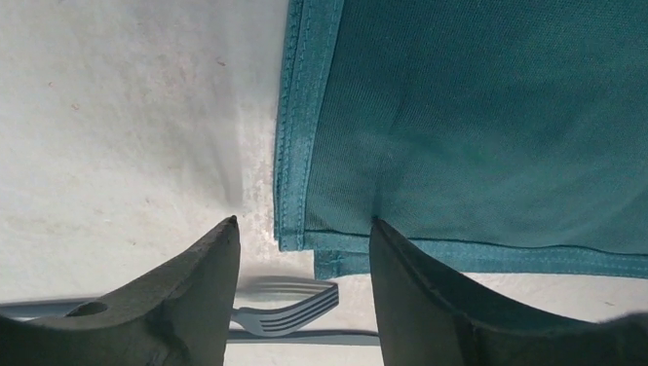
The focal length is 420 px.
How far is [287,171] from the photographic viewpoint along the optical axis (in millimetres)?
138

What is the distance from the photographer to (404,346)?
0.327 ft

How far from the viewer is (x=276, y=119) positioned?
124mm

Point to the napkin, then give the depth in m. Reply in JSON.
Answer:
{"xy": [526, 91], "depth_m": 0.119}

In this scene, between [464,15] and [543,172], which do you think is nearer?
[464,15]

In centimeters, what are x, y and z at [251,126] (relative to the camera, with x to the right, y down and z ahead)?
(-2.2, -1.7, 12.6)

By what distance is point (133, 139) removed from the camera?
0.419ft

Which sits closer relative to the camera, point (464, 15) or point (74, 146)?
point (464, 15)

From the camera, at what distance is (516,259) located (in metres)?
0.178

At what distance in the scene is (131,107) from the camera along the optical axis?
0.119 m

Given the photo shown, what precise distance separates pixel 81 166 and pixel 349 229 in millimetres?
96

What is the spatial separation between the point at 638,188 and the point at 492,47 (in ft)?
0.285

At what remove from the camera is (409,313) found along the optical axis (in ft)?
0.313

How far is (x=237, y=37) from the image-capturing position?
0.105 metres

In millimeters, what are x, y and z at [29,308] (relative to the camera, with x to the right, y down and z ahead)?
(-146, 62, 201)

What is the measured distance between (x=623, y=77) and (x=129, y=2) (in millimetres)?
131

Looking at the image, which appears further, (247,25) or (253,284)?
(253,284)

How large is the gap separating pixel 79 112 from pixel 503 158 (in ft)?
0.431
